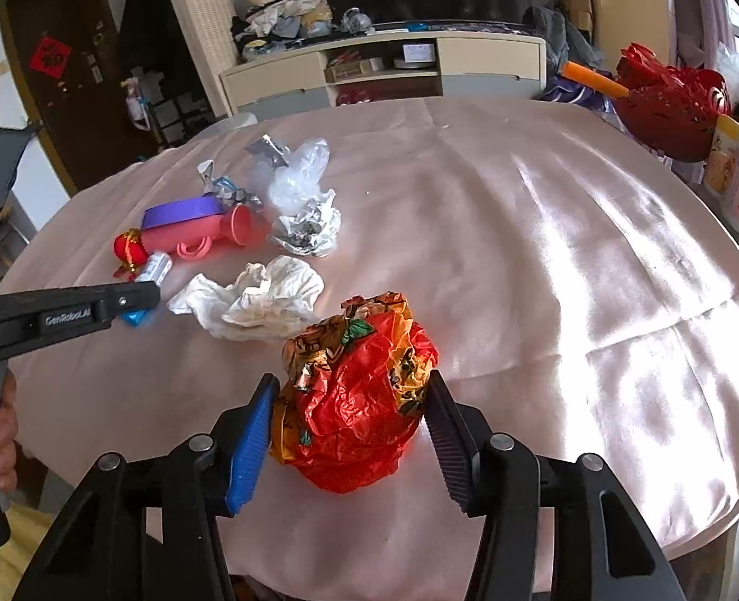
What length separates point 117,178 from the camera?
454mm

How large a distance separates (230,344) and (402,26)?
5.400ft

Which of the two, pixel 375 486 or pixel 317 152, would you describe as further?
pixel 317 152

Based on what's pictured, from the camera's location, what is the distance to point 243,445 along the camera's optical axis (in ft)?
0.247

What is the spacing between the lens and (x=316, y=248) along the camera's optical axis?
0.175 m

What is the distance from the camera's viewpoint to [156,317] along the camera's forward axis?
0.577 feet

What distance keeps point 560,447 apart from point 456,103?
416mm

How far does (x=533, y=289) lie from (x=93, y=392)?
0.258 metres

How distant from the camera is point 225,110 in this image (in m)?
1.242

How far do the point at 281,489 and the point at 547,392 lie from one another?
0.358 feet

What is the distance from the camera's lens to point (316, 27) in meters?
1.167

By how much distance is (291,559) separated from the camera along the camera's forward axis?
8.4cm

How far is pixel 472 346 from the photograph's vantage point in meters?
0.134

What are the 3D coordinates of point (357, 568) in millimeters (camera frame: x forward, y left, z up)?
(81, 2, -89)

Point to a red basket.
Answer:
[672,96]

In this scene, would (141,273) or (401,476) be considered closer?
(401,476)

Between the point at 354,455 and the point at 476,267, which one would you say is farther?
the point at 476,267

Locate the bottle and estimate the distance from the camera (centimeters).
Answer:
(158,266), 19.7 centimeters

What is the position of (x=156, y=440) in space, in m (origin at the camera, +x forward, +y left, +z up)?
(0.119, 0.099, -0.066)
